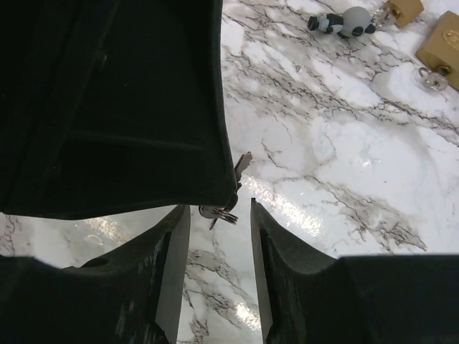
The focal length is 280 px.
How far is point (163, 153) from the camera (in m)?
0.09
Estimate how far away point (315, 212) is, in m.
0.25
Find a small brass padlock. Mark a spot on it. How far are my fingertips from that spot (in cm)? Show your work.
Where the fingertips would meet: at (219, 210), depth: about 14.9 cm
Small brass padlock: at (405, 11), depth: about 26.4 cm
Forward = object depth - fingertip depth = 26.4 - 14.9 = 11.5 cm
Right of the fingertips: about 17.1 cm
Down from the fingertips: about -17.4 cm
Straight-line distance = sqrt(forward^2 + right^2 + down^2) = sqrt(11.5^2 + 17.1^2 + (-17.4)^2) = 27.0 cm
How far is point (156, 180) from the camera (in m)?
0.10
